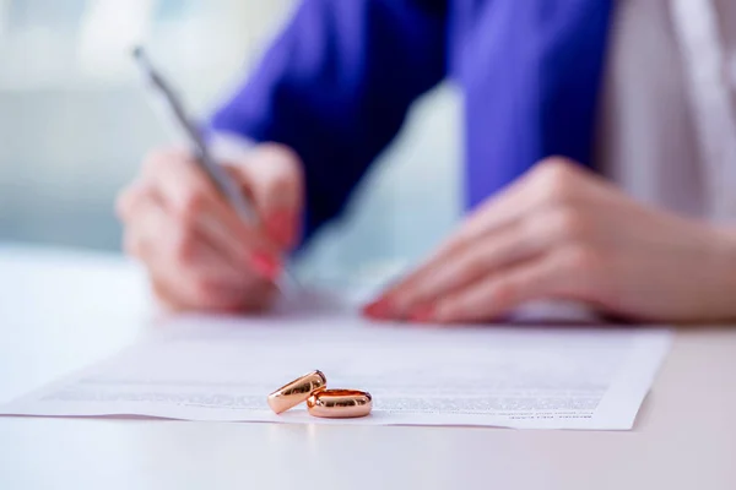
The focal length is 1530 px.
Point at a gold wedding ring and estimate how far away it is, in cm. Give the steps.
Pixel: (340, 403)
Opposite edges: (307, 404), (372, 403)
Apparent size = √((372 - 307)² + (404 - 403)²) = 65 px
Physical size ≈ 2.0 cm
Depth = focal length × physical size / apparent size = 1530 × 2.0 / 65 = 47.1 cm
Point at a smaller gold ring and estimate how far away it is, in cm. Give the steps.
Pixel: (297, 391)
Opposite edges: (269, 406), (324, 376)
Apparent size = √((324 - 269)² + (406 - 376)²) = 63 px
Physical size ≈ 2.0 cm
Depth = focal length × physical size / apparent size = 1530 × 2.0 / 63 = 48.6 cm
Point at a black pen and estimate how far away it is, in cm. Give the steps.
Pixel: (199, 145)
Opposite edges: (135, 49), (295, 282)
Apparent size = √((295 - 135)² + (282 - 49)²) = 283 px
Physical size ≈ 13.6 cm
Depth = focal length × physical size / apparent size = 1530 × 13.6 / 283 = 73.5 cm
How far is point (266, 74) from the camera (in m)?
0.980
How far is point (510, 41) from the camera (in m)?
0.902
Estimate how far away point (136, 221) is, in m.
0.783
